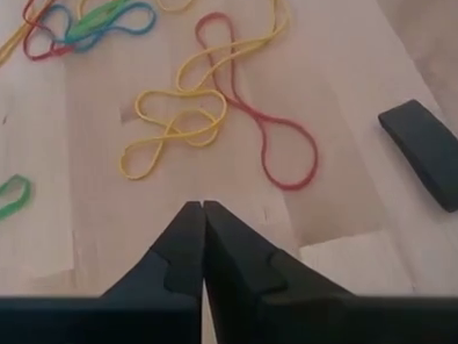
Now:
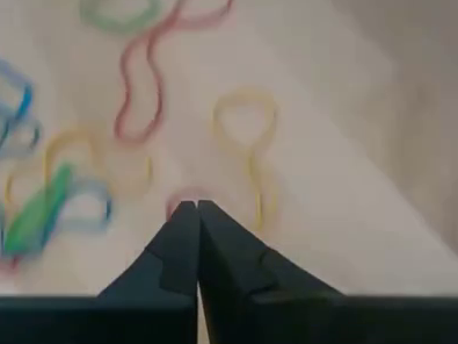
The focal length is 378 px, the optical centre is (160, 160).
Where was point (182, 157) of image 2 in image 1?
out of view
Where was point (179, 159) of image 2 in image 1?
out of view
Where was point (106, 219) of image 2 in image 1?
[149, 28]
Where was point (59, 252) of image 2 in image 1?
[105, 48]
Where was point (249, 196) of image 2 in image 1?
[267, 22]
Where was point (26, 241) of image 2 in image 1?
[83, 38]
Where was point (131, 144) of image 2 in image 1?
out of view
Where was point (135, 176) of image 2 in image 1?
[181, 0]
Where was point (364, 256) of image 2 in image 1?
[345, 72]
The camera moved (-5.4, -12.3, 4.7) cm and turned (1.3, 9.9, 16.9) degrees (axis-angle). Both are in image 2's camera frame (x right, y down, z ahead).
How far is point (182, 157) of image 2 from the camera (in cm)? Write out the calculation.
Same point in image 1: out of view, so can't triangulate
Depth ≈ 24.4 cm
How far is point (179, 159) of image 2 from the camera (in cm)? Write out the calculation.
Same point in image 1: out of view, so can't triangulate
Depth ≈ 24.5 cm
